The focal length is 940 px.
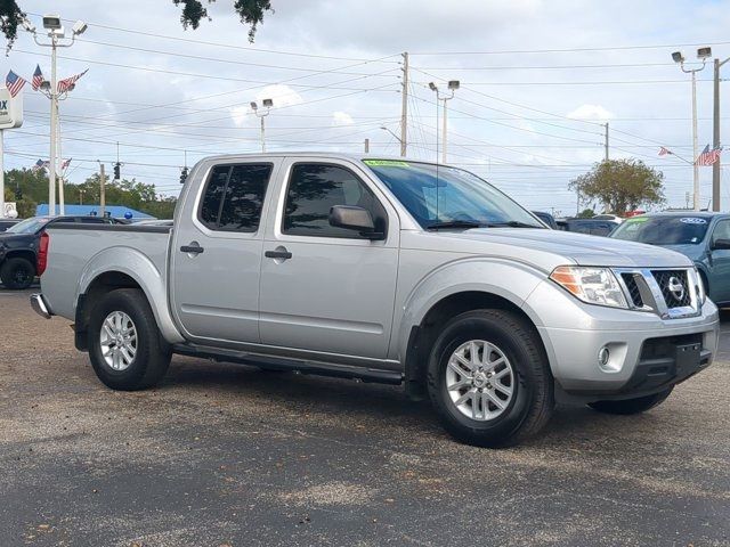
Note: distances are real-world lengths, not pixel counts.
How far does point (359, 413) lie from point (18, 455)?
241 cm

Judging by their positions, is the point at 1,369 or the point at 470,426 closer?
the point at 470,426

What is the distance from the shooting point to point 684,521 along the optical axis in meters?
4.43

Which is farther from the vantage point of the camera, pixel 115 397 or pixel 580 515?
pixel 115 397

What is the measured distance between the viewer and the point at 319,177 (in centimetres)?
684

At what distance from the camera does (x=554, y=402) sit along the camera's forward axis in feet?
18.5

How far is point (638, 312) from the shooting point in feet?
18.2

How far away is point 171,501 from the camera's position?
185 inches

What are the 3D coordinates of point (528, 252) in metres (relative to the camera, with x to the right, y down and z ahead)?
(0.99, -0.13, 5.66)

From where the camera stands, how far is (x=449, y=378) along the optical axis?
5.90 metres

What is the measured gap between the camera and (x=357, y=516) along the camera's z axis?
4.48 m

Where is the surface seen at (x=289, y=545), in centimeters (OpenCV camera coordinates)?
(-33, 119, 409)

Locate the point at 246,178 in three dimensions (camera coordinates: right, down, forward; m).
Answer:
(-0.92, -0.74, 7.27)

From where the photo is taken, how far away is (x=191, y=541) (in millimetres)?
4129

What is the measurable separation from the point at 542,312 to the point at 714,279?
8183 mm

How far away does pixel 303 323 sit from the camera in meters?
6.59

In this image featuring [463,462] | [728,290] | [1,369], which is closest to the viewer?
[463,462]

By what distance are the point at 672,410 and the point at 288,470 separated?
10.8 ft

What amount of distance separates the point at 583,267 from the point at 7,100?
3494 centimetres

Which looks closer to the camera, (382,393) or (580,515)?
(580,515)

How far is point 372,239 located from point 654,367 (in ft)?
6.50

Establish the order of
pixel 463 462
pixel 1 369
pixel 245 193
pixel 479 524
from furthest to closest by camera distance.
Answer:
pixel 1 369 → pixel 245 193 → pixel 463 462 → pixel 479 524

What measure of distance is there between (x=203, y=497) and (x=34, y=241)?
16866 millimetres
